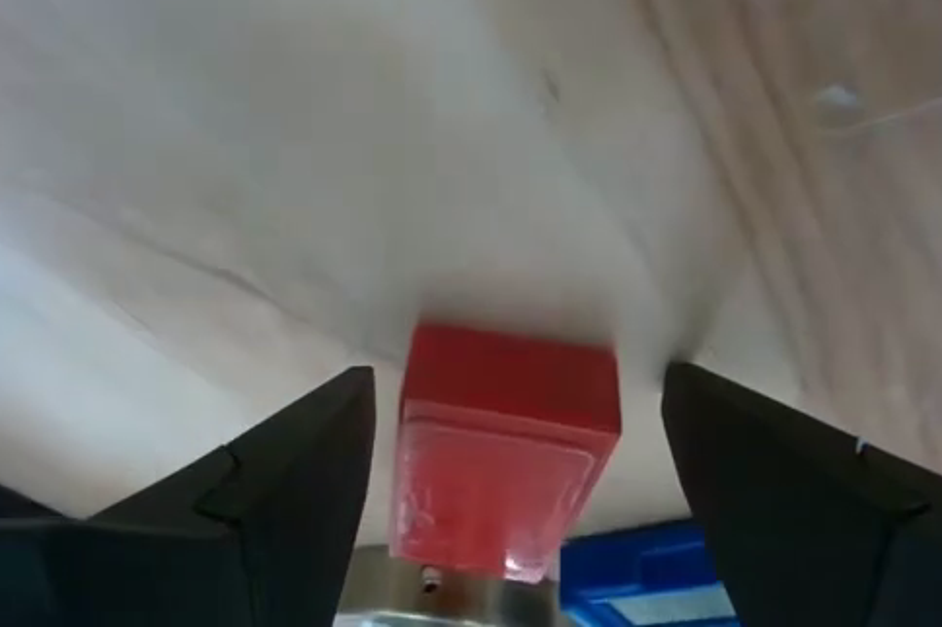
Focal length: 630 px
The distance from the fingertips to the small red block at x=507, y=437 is 0.9 centimeters.
